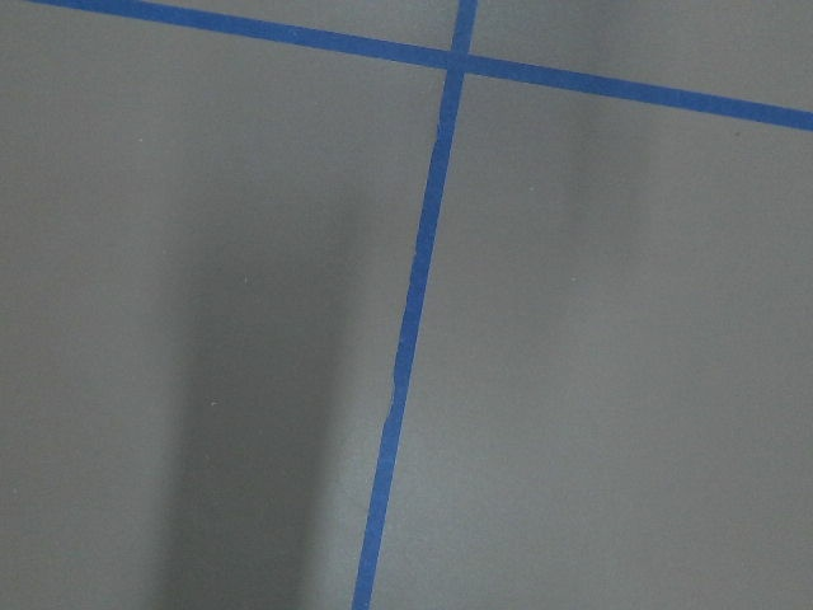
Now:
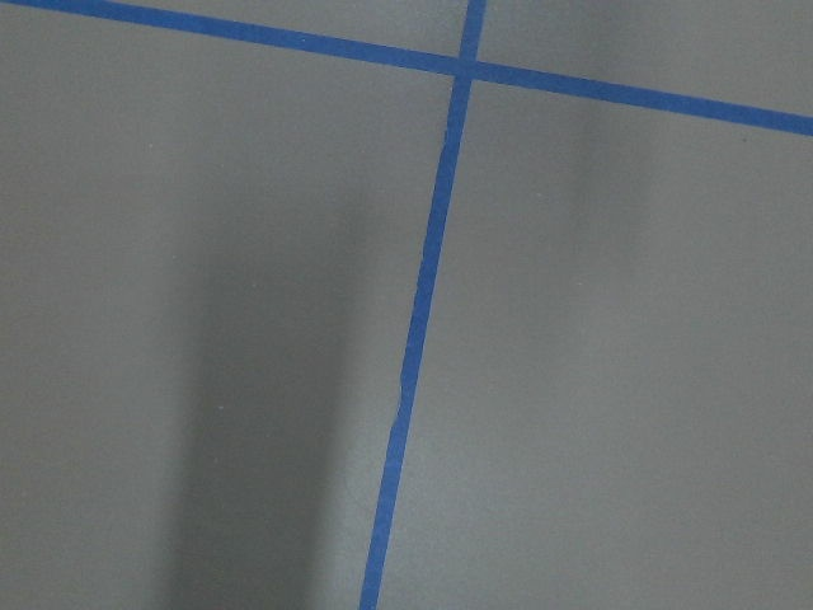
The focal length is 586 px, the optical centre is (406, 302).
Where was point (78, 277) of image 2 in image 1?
[68, 273]
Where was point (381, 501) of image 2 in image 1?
[374, 497]
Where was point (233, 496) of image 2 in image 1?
[225, 492]
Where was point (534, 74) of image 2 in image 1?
[526, 67]
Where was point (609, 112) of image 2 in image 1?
[602, 106]
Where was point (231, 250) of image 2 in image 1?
[223, 246]
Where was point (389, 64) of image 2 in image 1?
[381, 57]
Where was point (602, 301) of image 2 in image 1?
[596, 296]
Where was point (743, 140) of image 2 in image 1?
[737, 134]
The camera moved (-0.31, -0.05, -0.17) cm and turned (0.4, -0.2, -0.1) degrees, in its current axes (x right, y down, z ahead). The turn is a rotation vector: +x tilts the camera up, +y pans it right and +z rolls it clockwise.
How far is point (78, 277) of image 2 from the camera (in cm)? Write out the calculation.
In image 1: (68, 273)
Lens distortion: small
With the camera's turn undone = (68, 273) rotated by (-0.4, 0.2, 0.1) degrees = (71, 277)
Disparity in x = 71 - 78 = -7 px, too small to triangulate
Estimated depth ~ 34.2 cm
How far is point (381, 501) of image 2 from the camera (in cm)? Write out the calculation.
In image 1: (374, 497)
Lens distortion: small
With the camera's turn undone = (374, 497) rotated by (-0.4, 0.2, 0.1) degrees = (376, 501)
Disparity in x = 376 - 381 = -5 px, too small to triangulate
Estimated depth ~ 34.4 cm
